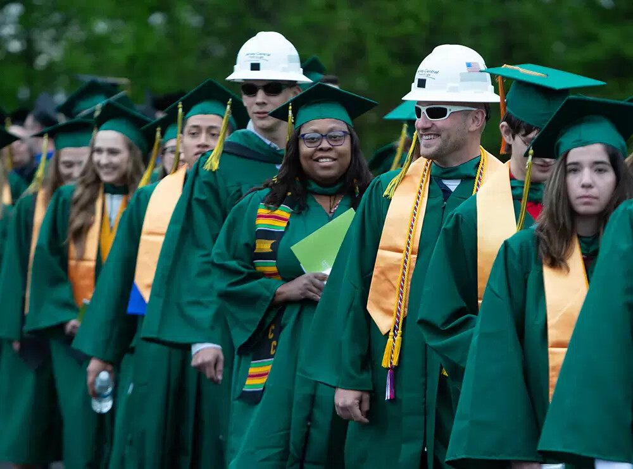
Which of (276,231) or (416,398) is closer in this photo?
(416,398)

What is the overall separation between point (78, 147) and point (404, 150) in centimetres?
239

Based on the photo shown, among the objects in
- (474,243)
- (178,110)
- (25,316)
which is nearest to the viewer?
(474,243)

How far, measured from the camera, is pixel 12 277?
1978 centimetres

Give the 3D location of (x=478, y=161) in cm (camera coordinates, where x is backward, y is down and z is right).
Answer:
(-1152, -30, 66)

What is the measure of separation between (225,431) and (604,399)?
7229mm

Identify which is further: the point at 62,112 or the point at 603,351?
the point at 62,112

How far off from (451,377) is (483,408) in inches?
50.8

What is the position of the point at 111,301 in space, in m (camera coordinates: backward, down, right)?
(-16.33, 0.39, -1.19)

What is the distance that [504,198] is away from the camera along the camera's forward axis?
10.5 m

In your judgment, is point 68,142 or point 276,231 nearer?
point 276,231

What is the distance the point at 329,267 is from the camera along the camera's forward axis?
510 inches

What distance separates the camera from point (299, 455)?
12695 millimetres

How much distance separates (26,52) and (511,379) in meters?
29.5

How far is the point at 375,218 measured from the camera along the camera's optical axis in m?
11.7

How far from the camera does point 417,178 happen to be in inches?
454

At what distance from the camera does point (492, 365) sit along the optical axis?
9305 millimetres

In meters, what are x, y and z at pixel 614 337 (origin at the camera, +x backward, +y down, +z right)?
(-8.32, 0.31, 0.89)

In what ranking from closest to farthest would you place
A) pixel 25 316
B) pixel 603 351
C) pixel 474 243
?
pixel 603 351 < pixel 474 243 < pixel 25 316

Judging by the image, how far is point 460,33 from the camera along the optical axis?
25937 millimetres

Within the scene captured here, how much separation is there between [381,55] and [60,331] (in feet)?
28.6

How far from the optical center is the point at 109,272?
16484mm

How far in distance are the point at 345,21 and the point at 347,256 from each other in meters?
15.3
